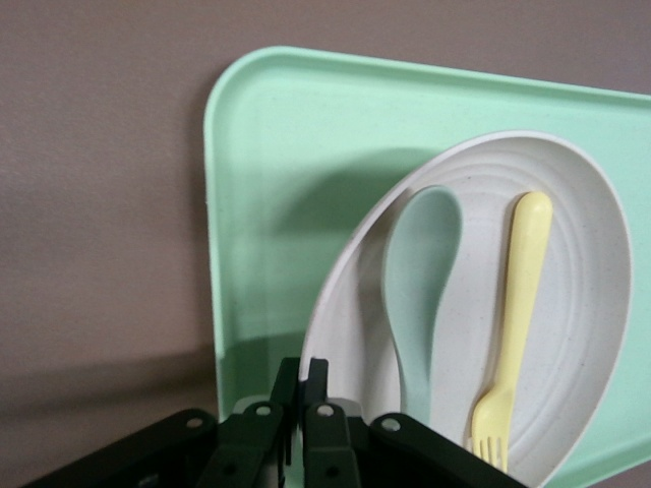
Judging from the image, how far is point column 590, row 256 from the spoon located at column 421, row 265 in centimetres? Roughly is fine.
11

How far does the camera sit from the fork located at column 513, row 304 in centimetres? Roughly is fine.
20

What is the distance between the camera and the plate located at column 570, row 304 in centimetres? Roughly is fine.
21

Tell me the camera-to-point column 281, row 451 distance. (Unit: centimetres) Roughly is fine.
12

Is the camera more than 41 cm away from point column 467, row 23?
no

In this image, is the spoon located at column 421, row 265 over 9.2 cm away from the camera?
yes

